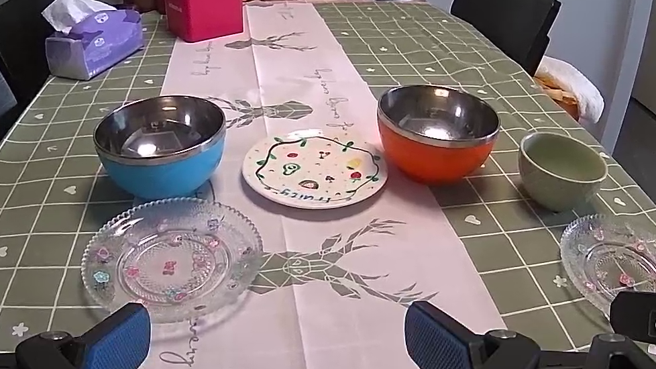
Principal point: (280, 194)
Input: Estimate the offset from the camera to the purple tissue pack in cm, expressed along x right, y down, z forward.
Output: (-28.4, -25.1, 76.9)
